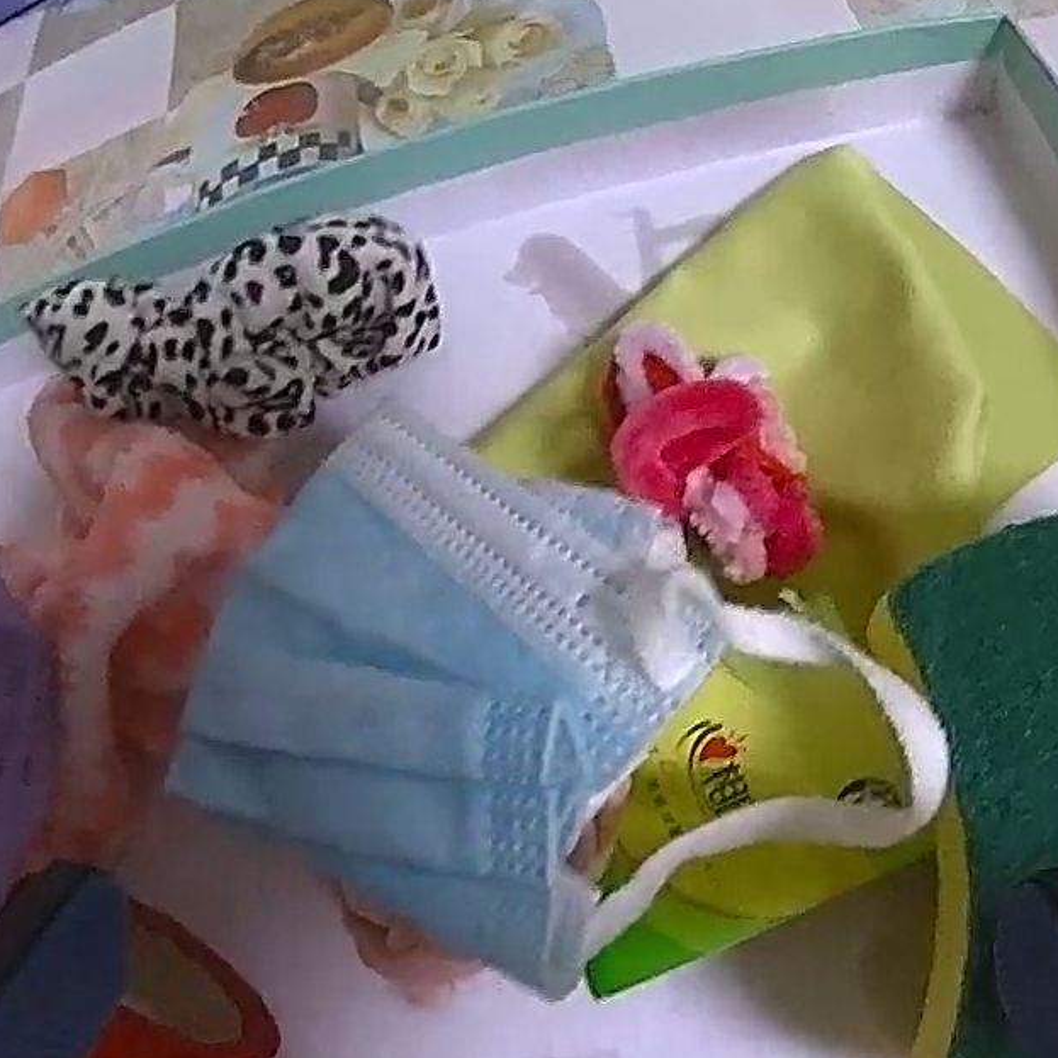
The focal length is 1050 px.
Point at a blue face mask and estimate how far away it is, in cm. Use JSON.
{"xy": [452, 651], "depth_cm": 13.3}
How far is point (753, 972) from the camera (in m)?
0.17
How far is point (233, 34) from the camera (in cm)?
29.5
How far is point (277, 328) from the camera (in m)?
0.20
